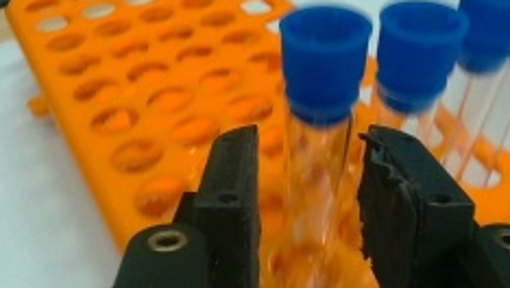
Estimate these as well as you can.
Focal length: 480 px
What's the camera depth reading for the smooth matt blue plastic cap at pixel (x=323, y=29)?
7.3 centimetres
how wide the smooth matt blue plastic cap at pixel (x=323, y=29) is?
1.3 centimetres
